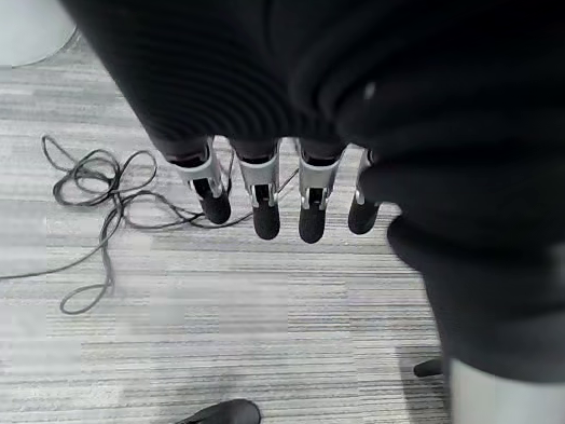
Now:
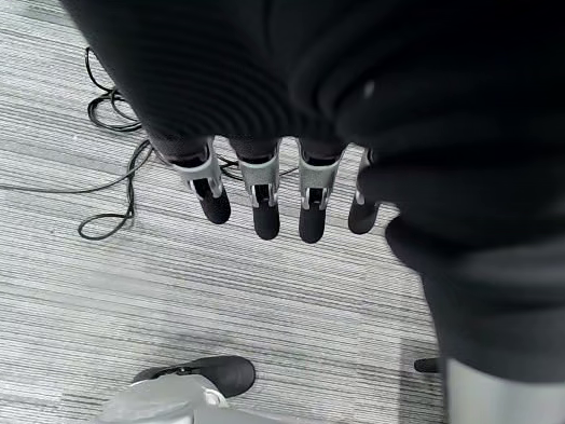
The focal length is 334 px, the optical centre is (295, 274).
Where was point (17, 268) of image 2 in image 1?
[6, 356]
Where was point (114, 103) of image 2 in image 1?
[78, 181]
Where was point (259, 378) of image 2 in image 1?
[265, 416]
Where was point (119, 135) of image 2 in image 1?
[87, 209]
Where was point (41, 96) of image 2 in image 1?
[5, 188]
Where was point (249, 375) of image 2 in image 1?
[253, 416]
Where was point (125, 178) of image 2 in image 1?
[99, 248]
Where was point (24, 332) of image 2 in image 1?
[21, 419]
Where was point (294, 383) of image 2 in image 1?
[300, 414]
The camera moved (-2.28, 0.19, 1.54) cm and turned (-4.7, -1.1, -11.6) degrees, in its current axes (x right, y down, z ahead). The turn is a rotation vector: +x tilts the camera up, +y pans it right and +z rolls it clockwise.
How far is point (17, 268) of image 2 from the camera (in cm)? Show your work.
Match in image 1: (6, 356)
Lens distortion: small
With the camera's turn undone = (6, 356) rotated by (4.7, 1.1, 11.6) degrees = (12, 269)
Shift in x = 12 - 17 = -5 px, too small to triangulate
Depth by eye ≈ 52.1 cm
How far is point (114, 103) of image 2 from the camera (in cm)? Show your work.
Match in image 1: (78, 181)
Lens distortion: small
With the camera's turn undone = (78, 181) rotated by (4.7, 1.1, 11.6) degrees = (106, 110)
Shift in x = 106 - 114 = -8 px, too small to triangulate
Depth by eye ≈ 61.8 cm
